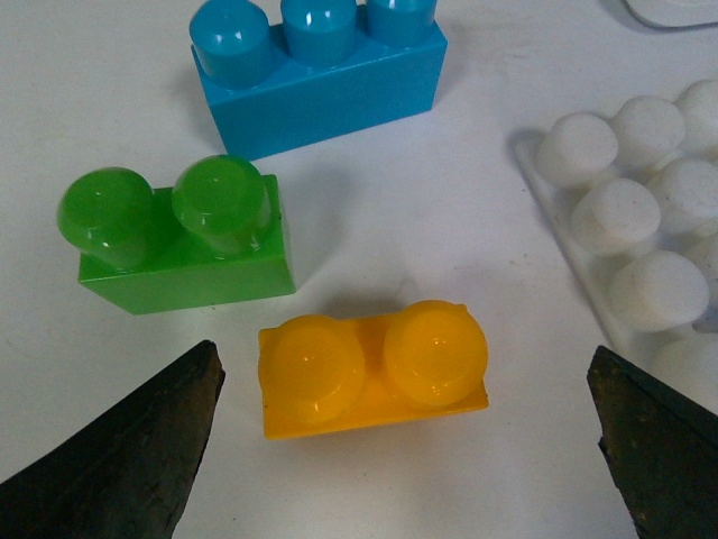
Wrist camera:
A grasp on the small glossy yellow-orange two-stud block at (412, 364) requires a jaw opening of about 3.0cm.
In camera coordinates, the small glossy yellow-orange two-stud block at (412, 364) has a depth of 11.0cm.
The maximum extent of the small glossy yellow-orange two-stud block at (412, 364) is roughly 5.7cm.
